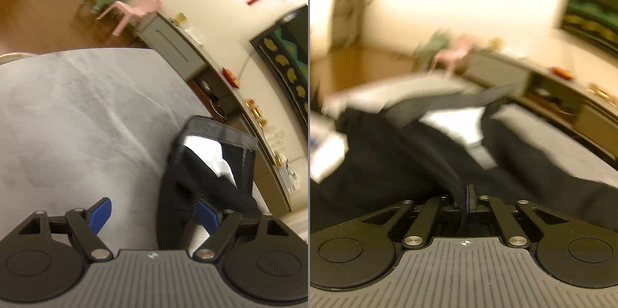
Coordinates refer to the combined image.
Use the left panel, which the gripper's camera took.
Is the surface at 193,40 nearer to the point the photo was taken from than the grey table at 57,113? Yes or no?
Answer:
no
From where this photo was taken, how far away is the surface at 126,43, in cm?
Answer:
150.1 cm
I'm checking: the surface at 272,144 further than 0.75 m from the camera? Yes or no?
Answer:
yes
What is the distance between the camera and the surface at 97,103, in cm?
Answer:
25.4 cm
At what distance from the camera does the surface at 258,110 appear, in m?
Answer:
1.430 m
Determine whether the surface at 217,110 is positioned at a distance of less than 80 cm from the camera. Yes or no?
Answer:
no
